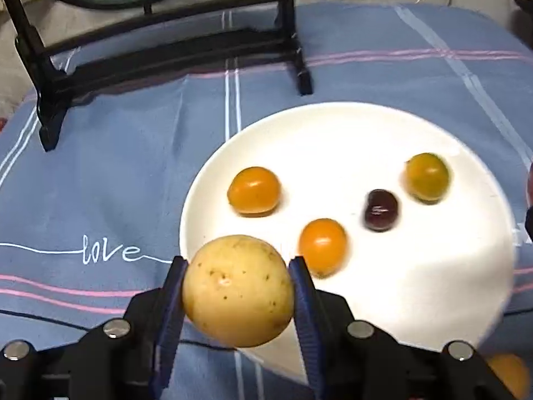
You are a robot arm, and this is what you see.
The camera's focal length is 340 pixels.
Express, in the camera's frame, the shift needed to bring the round orange-yellow fruit at (254, 192) to the location of the yellow fruit at (235, 287): left/right, up/down, forward/back. In mm, please. Use signs: + is right and up and forward.
Answer: [-13, -20, -161]
Does the black stand at (59, 89) need to move down or up in the image so that it reaches the round orange-yellow fruit at (254, 192)?
Answer: down
Does the round orange-yellow fruit at (254, 192) measure wider than 30 mm?
Answer: Yes
The black stand at (59, 89) is where the yellow fruit at (235, 287) has to end up. Which way does it move, left or right?
Answer: left
